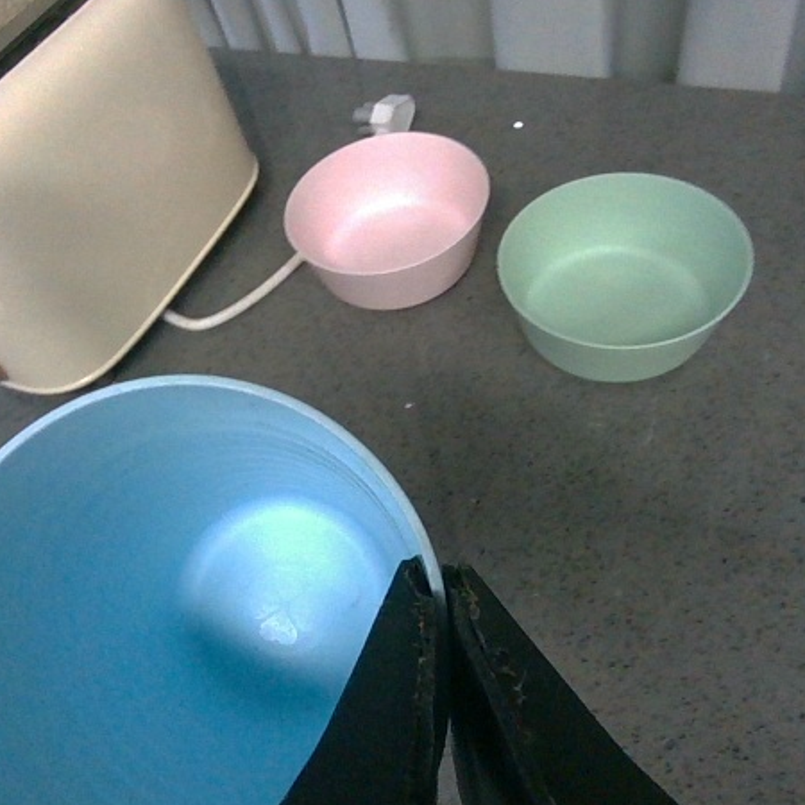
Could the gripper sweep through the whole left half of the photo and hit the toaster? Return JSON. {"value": "yes"}
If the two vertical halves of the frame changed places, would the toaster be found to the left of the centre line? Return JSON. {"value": "no"}
